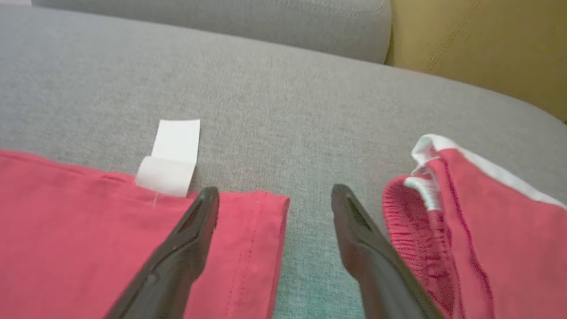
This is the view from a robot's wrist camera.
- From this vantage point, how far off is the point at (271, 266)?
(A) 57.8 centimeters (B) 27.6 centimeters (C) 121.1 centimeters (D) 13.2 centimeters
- (D)
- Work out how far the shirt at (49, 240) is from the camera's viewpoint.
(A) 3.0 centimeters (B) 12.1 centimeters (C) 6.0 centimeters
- (B)
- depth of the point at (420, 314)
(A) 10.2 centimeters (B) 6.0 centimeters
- (B)
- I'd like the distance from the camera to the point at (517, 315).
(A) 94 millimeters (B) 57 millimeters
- (A)
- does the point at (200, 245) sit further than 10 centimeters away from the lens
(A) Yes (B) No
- (B)
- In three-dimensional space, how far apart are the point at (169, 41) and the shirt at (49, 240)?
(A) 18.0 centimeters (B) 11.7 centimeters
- (A)
